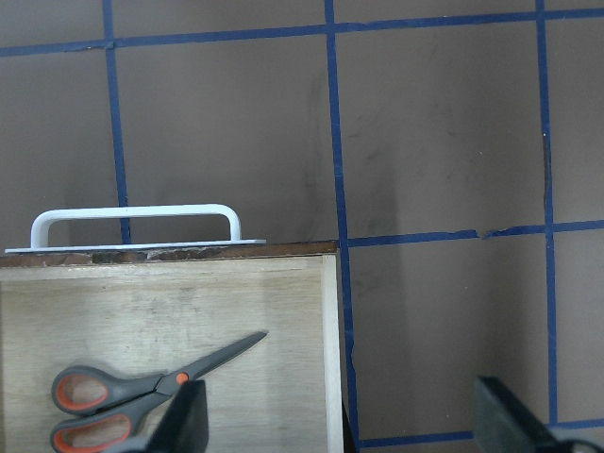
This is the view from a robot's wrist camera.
Query: can u tell if the scissors at (141,395) is left or right of gripper
Result: Left.
Query: How much reach is still needed along the approach axis to get level with the scissors at (141,395)?
Result: 208 mm.
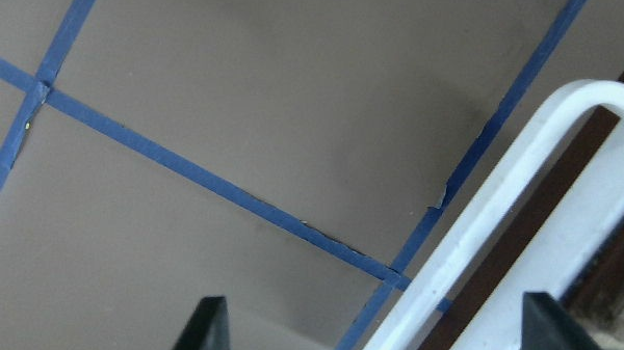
Query: can u tell if the handle at (498,210) is left or right of gripper
Result: Right.
